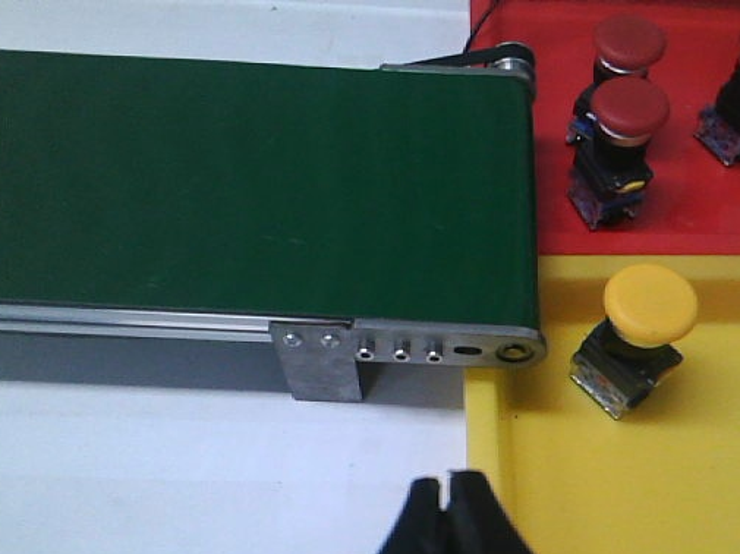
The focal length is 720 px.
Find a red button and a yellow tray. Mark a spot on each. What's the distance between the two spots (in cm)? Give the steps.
Red button: pixel (627, 40), depth ≈ 37.2 cm
Yellow tray: pixel (729, 526), depth ≈ 31.9 cm
Gap in the image plane ≈ 23.7 cm
Depth gap = 37.2 − 31.9 = 5.3 cm
Straight-line distance = √(gap in the image plane² + depth gap²) = √(23.7² + 5.3²) = 24.3 cm
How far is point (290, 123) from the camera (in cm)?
34.5
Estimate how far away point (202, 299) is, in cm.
29.3
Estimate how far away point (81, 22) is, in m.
0.49
